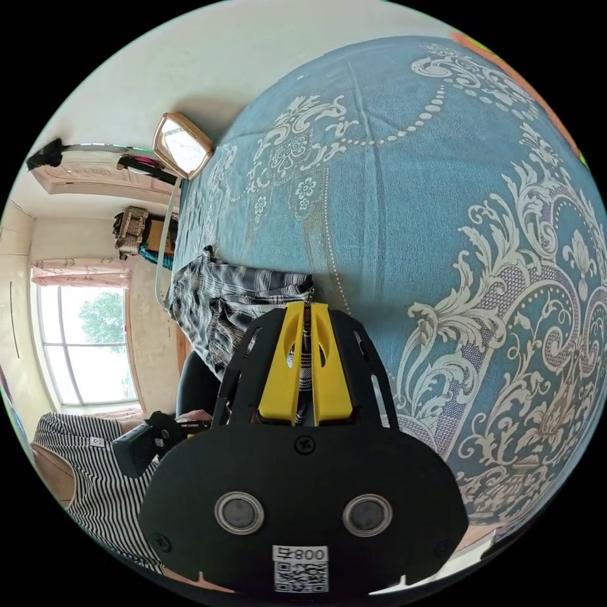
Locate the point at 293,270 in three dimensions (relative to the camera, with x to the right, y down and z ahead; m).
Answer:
(-0.020, -0.064, 0.286)

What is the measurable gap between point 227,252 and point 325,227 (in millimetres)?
336

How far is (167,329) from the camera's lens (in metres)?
3.189

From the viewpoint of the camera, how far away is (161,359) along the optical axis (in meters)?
3.113

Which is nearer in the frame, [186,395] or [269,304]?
[269,304]

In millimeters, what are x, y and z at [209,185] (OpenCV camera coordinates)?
(-458, -594, 652)

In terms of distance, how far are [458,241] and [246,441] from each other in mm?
226

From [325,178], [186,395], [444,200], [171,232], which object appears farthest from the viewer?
[171,232]

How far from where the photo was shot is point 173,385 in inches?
131.87

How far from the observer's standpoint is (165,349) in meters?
3.176

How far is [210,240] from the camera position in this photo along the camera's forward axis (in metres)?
0.570

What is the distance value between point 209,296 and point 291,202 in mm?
388

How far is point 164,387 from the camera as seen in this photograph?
3.158 meters

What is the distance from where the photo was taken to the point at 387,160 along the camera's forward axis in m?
0.173

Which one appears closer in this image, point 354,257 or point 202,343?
point 354,257

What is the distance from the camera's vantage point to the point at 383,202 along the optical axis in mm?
185

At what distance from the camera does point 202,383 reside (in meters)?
0.602

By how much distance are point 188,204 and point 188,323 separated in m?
0.844

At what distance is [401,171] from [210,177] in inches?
36.22

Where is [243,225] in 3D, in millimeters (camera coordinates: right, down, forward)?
(-160, -216, 409)

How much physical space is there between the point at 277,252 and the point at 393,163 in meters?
0.239

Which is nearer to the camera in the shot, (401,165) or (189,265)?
(401,165)

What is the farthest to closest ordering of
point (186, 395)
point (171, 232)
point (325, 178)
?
point (171, 232) > point (186, 395) > point (325, 178)
